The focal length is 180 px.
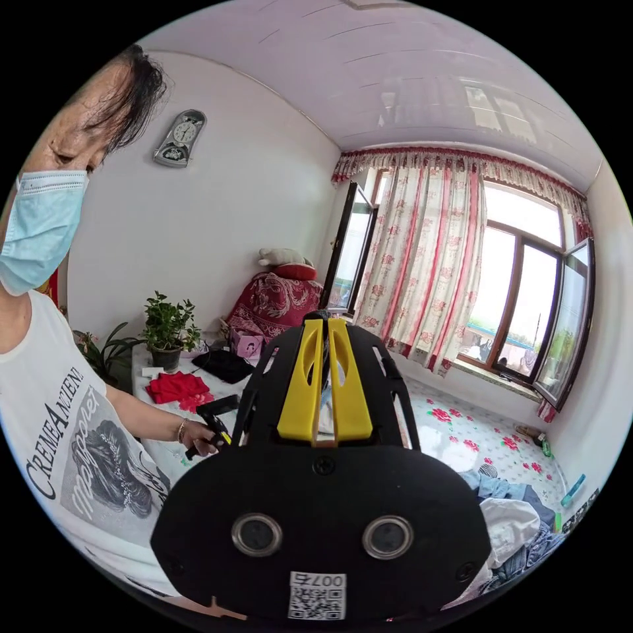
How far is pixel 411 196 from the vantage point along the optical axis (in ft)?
5.46

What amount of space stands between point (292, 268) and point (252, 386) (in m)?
1.71

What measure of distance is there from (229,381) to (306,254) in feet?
5.28

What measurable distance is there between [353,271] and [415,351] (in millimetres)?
1174

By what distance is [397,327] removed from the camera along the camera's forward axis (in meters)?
1.83

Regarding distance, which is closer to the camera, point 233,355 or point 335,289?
point 233,355

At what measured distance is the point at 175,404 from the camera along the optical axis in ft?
2.41

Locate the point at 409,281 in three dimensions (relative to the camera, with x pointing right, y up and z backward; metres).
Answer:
(0.950, 0.420, -1.764)

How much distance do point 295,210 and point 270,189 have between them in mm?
375

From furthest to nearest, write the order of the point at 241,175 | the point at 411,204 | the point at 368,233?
the point at 368,233 > the point at 411,204 > the point at 241,175

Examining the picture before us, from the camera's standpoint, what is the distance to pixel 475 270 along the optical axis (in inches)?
54.84

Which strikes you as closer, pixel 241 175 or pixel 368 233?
pixel 241 175

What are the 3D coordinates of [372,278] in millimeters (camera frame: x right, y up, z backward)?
(612, 492, -1995)

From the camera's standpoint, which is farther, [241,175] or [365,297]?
[365,297]

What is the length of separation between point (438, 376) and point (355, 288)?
4.651 feet

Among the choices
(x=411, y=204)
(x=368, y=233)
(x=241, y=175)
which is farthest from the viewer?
(x=368, y=233)

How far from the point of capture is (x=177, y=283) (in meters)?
1.20

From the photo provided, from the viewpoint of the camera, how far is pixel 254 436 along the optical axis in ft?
0.18

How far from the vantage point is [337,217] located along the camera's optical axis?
82.10 inches

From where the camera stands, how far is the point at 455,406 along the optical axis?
1415 millimetres

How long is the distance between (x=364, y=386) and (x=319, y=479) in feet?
0.13

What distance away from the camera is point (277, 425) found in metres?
0.06

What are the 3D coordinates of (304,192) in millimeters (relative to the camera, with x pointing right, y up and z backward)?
(-141, 1430, -1745)
